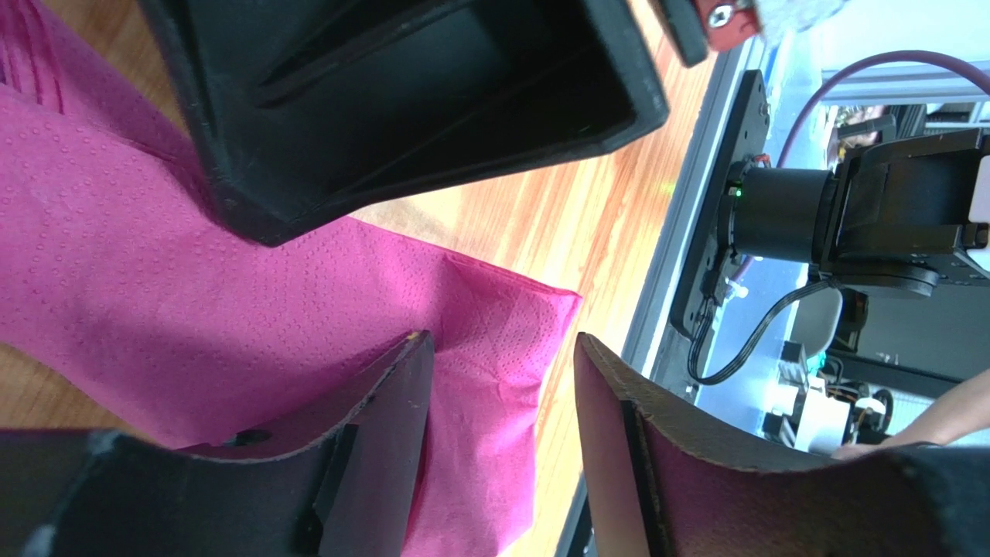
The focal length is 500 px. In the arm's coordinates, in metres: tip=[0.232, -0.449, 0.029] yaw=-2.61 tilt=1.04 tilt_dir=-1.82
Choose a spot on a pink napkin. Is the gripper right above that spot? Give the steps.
Pink napkin: pixel (204, 327)
Spot straight below the gripper: (477, 340)
Gap right in the picture ~ -0.071 m
Gap up in the picture ~ 0.019 m
Picture right, in the arm's axes = (cos(yaw), sin(yaw)) = (cos(-2.61), sin(-2.61)) = (-0.862, -0.507)
Picture up, in the arm's axes = (-sin(yaw), cos(yaw)) = (0.507, -0.862)
Move = gap right * picture right + gap up * picture up = -0.071 * (-0.862, -0.507) + 0.019 * (0.507, -0.862) = (0.071, 0.020) m
New position = tip + move = (0.232, -0.449) + (0.071, 0.020) = (0.303, -0.429) m
Distance to move = sqrt(0.071**2 + 0.020**2) = 0.074 m
Lined up (within 0.02 m)? 0.074 >= 0.02, so no
